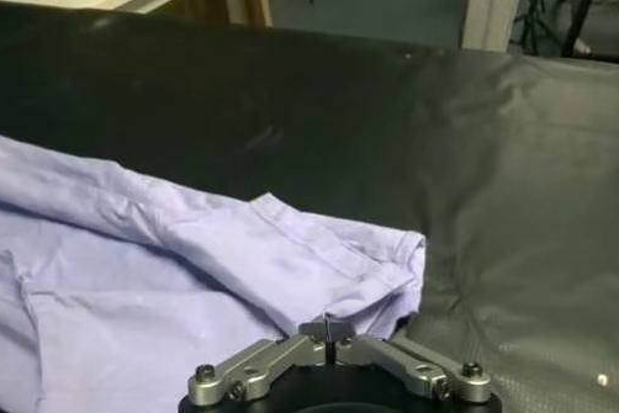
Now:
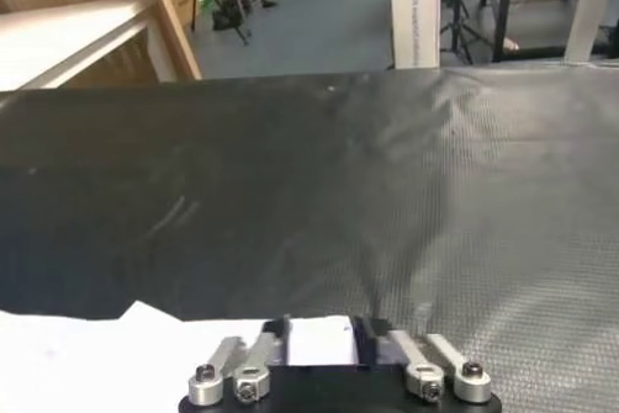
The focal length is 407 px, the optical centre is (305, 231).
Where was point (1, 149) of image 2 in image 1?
[106, 62]
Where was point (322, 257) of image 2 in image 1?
[385, 191]
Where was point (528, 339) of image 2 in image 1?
[541, 274]
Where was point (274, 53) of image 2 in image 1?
[338, 15]
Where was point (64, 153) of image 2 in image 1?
[163, 74]
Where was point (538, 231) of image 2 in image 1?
[567, 201]
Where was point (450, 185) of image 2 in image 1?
[501, 154]
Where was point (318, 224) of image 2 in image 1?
[384, 167]
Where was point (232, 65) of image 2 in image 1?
[294, 21]
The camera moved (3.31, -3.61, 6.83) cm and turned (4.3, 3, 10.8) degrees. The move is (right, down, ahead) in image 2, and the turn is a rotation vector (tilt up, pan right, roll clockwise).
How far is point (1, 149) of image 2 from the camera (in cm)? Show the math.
Same point in image 1: (106, 62)
Lens distortion: small
Without the rotation = (106, 62) rotated by (-4.3, -3, -10.8) degrees = (59, 134)
Parallax in x = 59 − 1 = 58 px
Pixels from centre = 59 − 305 = -246 px
Depth = (focal length × move right − pixels from centre × move ahead) ÷ parallax = (407 × 3.31 − (-246) × 6.83) ÷ 58 = (1347.17 − (-1680.18)) ÷ 58 = 3027.35 ÷ 58 = 52.2 cm
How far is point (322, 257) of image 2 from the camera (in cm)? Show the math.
Same point in image 1: (385, 191)
Lens distortion: small
Without the rotation = (385, 191) rotated by (-4.3, -3, -10.8) degrees = (357, 210)
Parallax in y = 210 − 257 = -47 px
Pixels from centre = 210 − 231 = -21 px
Depth = (focal length × move down − pixels from centre × move ahead) ÷ parallax = (407 × (-3.61) − (-21) × 6.83) ÷ (-47) = (-1469.27 − (-143.43)) ÷ (-47) = -1325.84 ÷ (-47) = 28.2 cm
